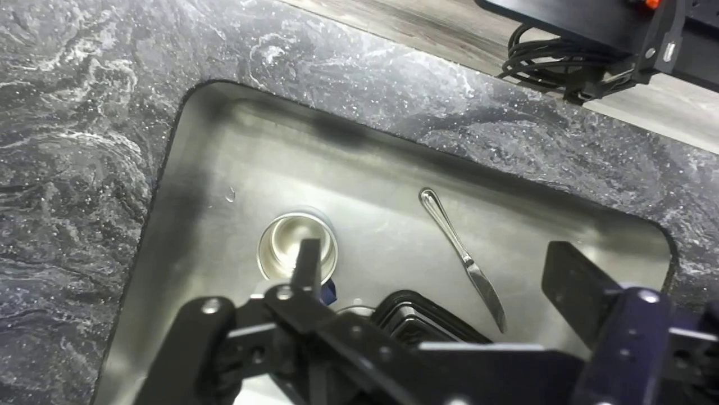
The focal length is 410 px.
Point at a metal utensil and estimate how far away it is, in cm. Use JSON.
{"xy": [428, 196], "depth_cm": 54.4}
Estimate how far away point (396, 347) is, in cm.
8.7
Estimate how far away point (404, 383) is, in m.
0.07
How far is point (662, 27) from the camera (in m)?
0.36
